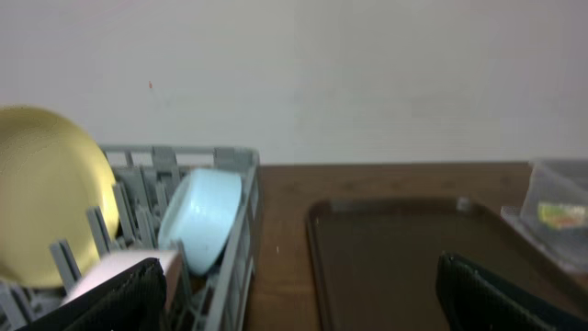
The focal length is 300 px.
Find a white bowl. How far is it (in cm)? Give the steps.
Location: (200, 212)
Opposite edges: (185, 250), (222, 171)
Span in pixels = √((222 − 185)² + (250 − 171)²) = 87 px
Real span ≈ 9.1 cm
Depth = focal length × real span ÷ span in pixels = 300 × 9.1 ÷ 87 = 31.4 cm
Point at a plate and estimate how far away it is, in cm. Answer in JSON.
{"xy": [56, 171], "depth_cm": 33.4}
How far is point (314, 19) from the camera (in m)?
0.527
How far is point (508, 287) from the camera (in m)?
0.069
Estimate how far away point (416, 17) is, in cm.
53.6
